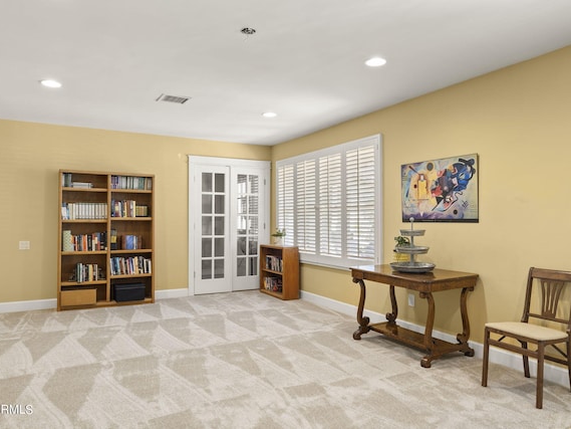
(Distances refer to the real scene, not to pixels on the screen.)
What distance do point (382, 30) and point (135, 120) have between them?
3.61 meters

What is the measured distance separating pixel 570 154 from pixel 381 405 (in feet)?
7.51

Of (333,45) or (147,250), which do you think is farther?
(147,250)

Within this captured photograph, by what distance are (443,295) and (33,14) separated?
4.03 metres

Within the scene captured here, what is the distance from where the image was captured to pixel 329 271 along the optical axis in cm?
573

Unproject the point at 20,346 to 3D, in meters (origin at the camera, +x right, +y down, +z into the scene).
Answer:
(-2.53, 1.25, 3.93)

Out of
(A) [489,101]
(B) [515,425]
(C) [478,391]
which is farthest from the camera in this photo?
(A) [489,101]

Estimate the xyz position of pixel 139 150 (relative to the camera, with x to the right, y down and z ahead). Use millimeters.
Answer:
(-2178, -961, 6181)

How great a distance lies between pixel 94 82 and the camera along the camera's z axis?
393 cm

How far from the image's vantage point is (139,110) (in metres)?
4.87

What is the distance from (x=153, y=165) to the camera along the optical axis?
6.27 m

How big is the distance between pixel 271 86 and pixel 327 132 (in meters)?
1.86

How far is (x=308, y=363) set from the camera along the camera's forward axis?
3.53 metres

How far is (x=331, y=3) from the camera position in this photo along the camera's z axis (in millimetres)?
2510

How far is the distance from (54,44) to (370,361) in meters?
3.56

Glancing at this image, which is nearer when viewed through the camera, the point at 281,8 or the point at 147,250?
the point at 281,8

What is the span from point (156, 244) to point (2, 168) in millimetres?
2213

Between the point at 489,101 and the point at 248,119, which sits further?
the point at 248,119

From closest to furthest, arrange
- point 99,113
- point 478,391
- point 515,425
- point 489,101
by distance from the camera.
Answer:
point 515,425 → point 478,391 → point 489,101 → point 99,113

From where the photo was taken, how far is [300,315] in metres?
5.20

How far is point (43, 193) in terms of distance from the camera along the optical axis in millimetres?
5566

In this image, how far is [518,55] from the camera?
329cm

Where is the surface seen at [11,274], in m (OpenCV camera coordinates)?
(-3.58, 0.79, 5.38)
